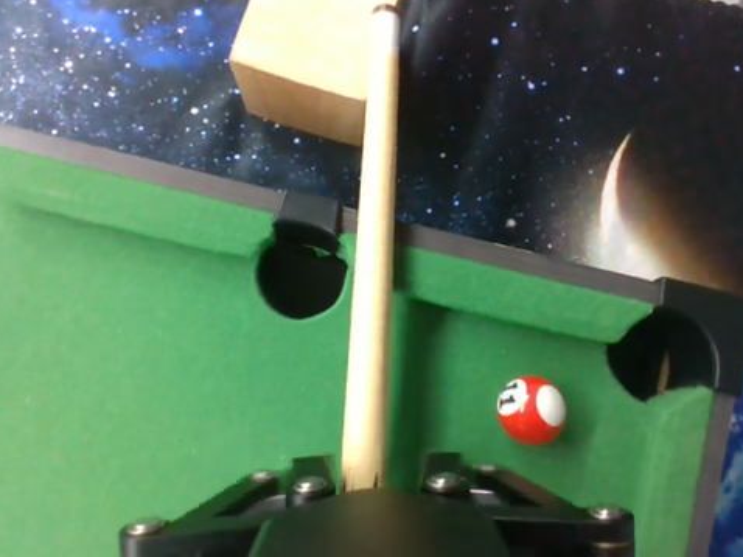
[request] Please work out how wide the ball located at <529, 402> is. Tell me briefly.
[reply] Maybe 0.9 inches.
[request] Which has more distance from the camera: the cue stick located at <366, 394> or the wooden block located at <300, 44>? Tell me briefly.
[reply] The wooden block is deeper.
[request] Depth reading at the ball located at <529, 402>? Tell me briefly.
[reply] About 9.9 inches.
